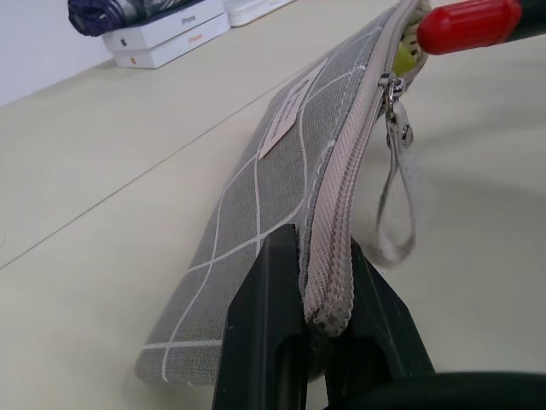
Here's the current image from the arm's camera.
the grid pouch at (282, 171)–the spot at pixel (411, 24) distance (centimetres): 7.8
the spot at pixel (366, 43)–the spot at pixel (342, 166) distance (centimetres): 7.4
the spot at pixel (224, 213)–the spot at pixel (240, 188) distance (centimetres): 1.4
